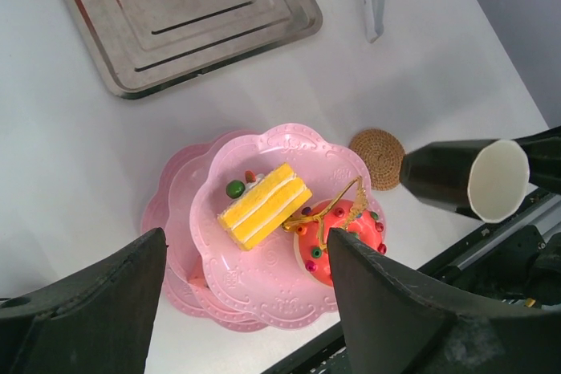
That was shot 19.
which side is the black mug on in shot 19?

right

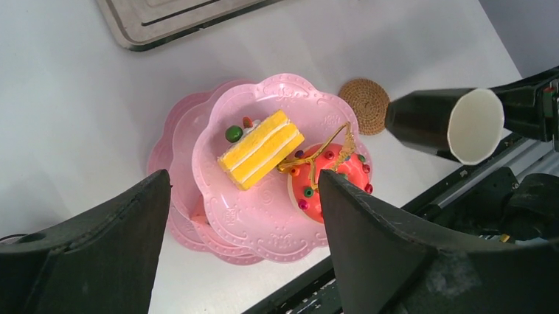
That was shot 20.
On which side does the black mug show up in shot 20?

right

